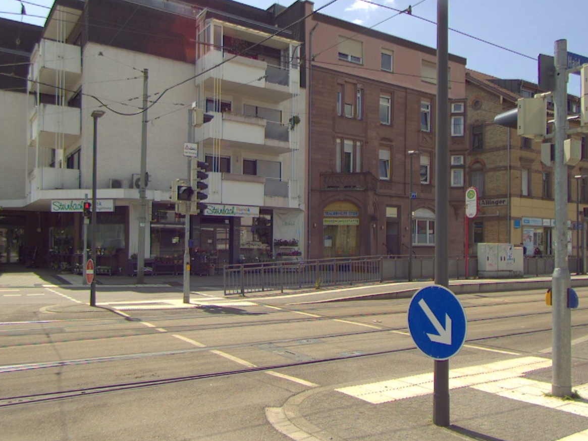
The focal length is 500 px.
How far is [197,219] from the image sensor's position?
24.4 metres

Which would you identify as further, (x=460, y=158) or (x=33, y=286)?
(x=460, y=158)

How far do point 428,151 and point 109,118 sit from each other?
21.7 metres

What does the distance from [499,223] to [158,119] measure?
29.0 metres

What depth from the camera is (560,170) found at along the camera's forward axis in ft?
16.7

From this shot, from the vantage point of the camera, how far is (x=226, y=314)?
405 inches

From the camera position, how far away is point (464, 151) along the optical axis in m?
43.5

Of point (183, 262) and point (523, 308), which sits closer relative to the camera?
point (523, 308)

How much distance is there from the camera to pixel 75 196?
21.0m

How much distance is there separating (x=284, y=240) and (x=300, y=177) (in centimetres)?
377

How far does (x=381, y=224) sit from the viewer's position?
3212cm

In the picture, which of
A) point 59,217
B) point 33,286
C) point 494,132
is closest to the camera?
point 33,286

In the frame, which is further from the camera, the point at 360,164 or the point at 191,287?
the point at 360,164

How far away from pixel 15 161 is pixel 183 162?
1193 centimetres

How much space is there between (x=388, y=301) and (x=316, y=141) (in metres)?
17.4

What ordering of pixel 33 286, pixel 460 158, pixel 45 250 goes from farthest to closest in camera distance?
pixel 460 158 → pixel 45 250 → pixel 33 286

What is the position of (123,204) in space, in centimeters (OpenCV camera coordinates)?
(-792, -73, 2245)

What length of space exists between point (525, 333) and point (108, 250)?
1818 cm

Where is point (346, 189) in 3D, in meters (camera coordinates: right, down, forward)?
(2.99, -1.69, 29.14)

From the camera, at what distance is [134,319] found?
9.11 m

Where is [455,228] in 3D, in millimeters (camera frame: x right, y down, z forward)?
(11310, 573, 36464)

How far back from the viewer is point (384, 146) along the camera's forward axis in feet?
108

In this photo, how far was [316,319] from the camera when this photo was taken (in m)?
9.67
